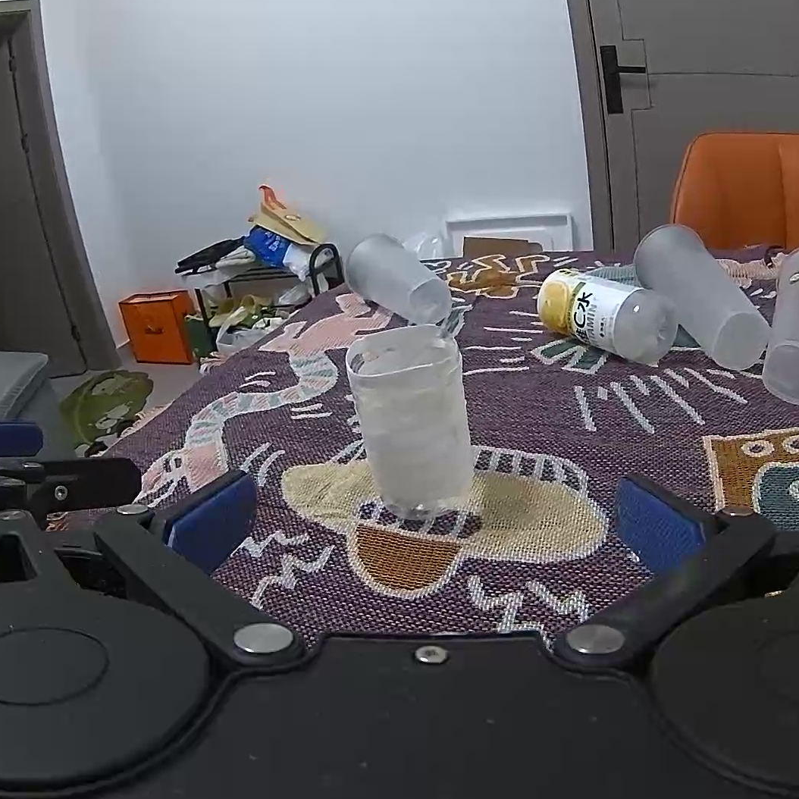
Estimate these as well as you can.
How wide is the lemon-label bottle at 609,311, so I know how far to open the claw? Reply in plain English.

A grasp on the lemon-label bottle at 609,311 requires a jaw opening of about 5.9 centimetres.

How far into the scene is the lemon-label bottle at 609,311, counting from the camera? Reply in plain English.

Relative to the camera, the lemon-label bottle at 609,311 sits at a depth of 45.4 centimetres.

